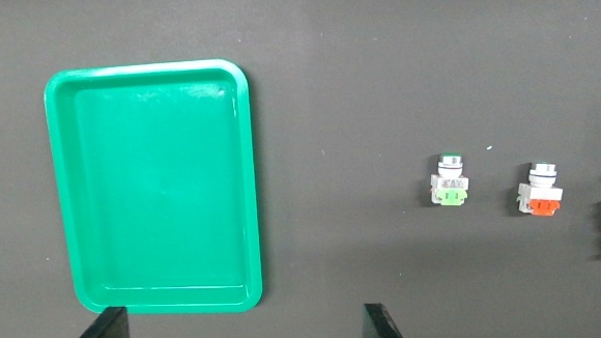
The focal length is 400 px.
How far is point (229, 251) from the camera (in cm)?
55.6
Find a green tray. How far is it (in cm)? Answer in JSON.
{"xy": [152, 148], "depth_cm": 53.8}
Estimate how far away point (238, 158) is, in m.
0.529
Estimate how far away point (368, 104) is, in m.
0.506
